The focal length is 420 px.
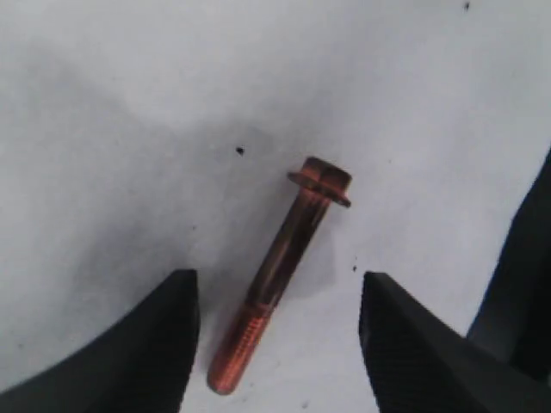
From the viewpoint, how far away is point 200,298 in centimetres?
12.0

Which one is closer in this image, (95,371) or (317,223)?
(95,371)

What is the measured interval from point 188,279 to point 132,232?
19 mm

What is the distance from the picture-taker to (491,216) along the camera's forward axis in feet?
0.533

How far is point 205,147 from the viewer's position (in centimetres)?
11.3

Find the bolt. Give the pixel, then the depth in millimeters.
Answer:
[284, 266], 124 millimeters

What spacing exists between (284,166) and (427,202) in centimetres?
5.7

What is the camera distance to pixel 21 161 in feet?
0.317

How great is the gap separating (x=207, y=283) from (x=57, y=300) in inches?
1.46

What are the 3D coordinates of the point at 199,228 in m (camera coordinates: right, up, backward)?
(-0.021, -0.011, -0.116)

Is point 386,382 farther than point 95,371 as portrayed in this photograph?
Yes

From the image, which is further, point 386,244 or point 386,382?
point 386,244

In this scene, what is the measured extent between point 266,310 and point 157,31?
0.081m

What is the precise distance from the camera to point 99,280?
0.108 metres

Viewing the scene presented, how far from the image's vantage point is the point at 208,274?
0.392 feet

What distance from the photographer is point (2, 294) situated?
10.0cm

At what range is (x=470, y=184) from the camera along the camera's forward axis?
0.510ft

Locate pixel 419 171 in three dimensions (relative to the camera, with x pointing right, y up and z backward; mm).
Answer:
(49, 6, -145)
